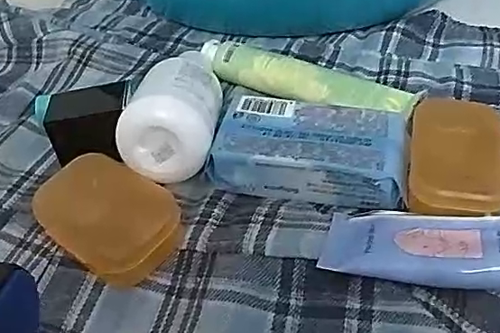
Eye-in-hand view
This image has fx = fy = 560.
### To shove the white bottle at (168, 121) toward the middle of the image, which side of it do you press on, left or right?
Left

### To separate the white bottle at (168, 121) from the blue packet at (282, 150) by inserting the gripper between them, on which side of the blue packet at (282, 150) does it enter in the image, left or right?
Left

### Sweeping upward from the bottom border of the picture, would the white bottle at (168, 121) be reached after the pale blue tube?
Yes

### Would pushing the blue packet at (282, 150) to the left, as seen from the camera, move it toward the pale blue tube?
No

